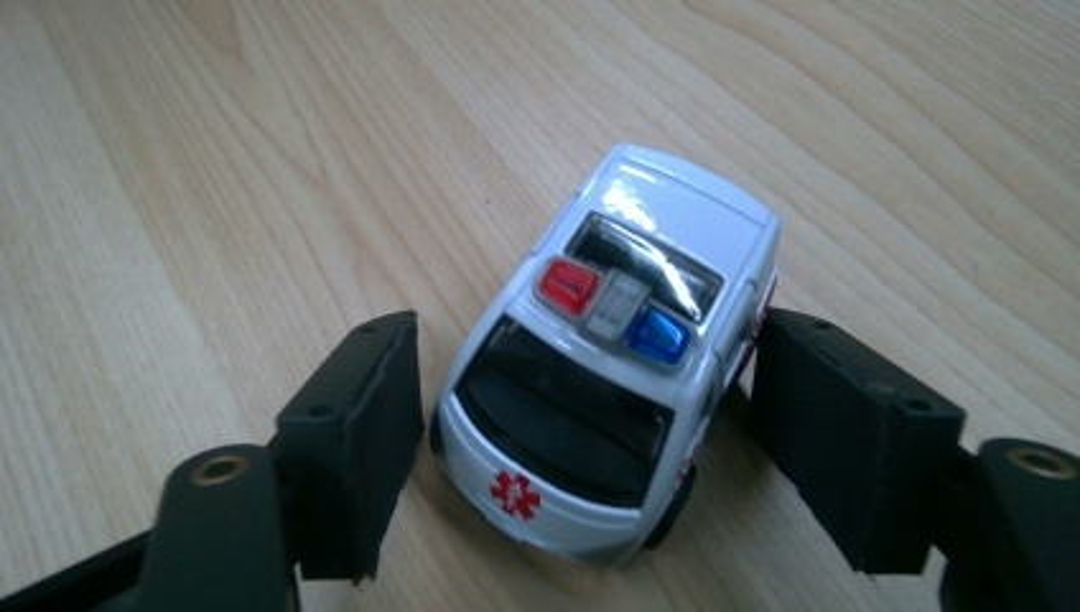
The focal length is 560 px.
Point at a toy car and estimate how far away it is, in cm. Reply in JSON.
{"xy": [610, 348], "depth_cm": 7.3}
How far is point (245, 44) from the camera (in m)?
0.146
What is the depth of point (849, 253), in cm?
11.9
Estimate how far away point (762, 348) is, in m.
0.086
